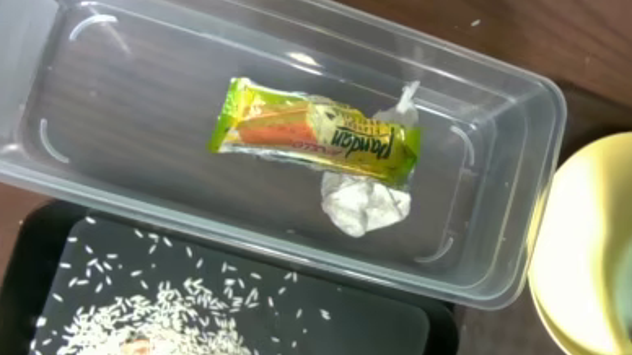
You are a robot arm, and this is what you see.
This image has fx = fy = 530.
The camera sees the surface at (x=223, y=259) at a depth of 37 centimeters.
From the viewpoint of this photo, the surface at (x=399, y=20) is 40 centimeters away.
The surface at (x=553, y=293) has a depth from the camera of 37 centimeters.
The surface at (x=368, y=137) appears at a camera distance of 34 centimeters.
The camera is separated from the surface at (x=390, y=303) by 37 centimeters.
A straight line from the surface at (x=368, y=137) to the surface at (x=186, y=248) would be 15 centimeters long.
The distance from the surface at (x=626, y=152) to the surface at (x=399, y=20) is 20 centimeters.
